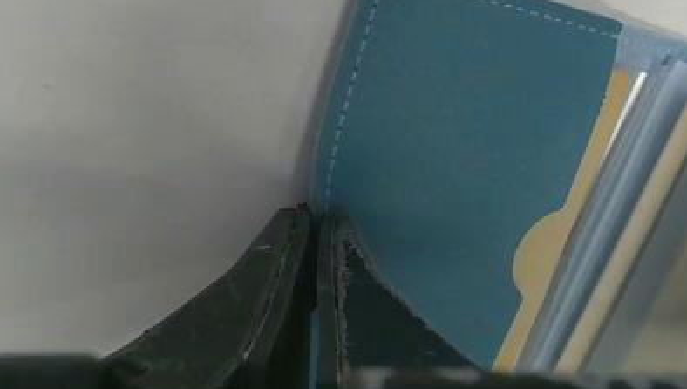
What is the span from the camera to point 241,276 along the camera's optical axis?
0.11m

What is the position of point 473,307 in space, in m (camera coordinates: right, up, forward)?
(0.031, -0.026, 0.181)

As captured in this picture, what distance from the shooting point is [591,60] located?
0.533 ft

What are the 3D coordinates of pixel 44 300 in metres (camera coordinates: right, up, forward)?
(-0.056, -0.020, 0.144)

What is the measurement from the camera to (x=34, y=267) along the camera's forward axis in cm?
14.0

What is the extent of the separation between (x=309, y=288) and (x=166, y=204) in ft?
0.13

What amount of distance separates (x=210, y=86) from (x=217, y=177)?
0.02 meters

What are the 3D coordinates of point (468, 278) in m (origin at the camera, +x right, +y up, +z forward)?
(0.029, -0.019, 0.176)

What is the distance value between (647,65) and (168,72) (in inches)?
4.22

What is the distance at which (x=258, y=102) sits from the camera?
0.14 meters

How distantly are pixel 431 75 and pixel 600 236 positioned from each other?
68 mm

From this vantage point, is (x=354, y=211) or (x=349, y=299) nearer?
(x=349, y=299)

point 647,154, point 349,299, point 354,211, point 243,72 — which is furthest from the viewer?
point 647,154

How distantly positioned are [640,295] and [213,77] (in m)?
0.13

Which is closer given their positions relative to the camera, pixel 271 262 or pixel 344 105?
pixel 271 262

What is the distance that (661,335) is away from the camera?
0.697ft

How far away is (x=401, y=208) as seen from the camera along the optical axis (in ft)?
0.53

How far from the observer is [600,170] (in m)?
0.18

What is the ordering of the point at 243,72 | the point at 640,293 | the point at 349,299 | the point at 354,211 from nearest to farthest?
the point at 349,299 < the point at 243,72 < the point at 354,211 < the point at 640,293

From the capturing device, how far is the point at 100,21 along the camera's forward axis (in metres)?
0.12

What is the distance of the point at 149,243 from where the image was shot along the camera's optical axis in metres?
0.15

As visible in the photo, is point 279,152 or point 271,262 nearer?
point 271,262

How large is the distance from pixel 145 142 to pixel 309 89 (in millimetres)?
32
